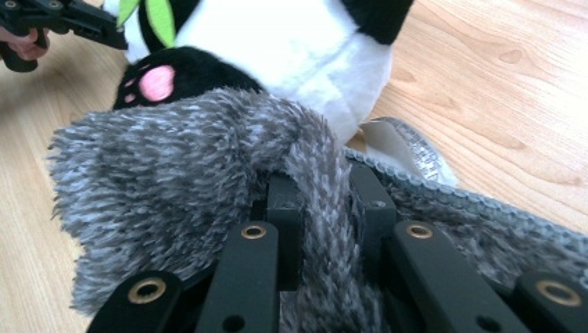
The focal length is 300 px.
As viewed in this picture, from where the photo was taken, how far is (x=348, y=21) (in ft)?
0.45

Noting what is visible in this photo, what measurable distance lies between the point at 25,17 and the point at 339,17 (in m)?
0.25

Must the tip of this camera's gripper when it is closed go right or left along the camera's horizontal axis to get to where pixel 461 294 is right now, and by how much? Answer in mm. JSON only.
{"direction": "right", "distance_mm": 20}

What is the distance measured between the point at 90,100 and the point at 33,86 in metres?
0.08

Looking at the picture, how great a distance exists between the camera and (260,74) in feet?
0.45

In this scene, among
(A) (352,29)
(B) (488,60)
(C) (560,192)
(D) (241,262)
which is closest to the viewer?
(D) (241,262)

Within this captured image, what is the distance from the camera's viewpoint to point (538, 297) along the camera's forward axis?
0.174ft

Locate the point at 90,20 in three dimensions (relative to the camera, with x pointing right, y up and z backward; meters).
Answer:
(-0.167, 0.121, -0.247)

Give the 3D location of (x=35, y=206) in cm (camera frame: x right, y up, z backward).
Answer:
(-21.0, -3.2, -24.4)

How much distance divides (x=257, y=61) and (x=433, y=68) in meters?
0.15

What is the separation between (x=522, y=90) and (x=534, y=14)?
0.07 metres

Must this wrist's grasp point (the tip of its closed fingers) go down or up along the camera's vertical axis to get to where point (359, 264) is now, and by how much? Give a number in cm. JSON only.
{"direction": "down", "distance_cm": 1.8}

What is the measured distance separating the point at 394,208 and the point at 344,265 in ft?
0.06

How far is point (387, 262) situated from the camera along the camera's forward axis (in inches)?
2.86

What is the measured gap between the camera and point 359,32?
140 millimetres

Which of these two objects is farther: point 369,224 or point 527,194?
point 527,194

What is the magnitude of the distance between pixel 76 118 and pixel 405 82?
28.9 cm

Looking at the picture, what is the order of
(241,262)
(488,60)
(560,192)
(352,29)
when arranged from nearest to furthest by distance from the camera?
(241,262), (352,29), (560,192), (488,60)

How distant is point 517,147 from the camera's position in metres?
0.19

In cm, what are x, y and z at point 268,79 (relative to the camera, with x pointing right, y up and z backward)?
(-1.1, 4.0, -13.9)

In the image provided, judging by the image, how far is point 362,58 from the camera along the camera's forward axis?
0.15 m

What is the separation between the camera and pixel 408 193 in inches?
3.78

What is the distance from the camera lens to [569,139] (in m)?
0.18

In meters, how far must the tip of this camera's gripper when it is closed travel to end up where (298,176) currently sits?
0.03

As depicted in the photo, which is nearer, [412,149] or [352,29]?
[352,29]

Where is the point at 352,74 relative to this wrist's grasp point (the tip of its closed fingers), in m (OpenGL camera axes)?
(0.021, 0.052, -0.037)
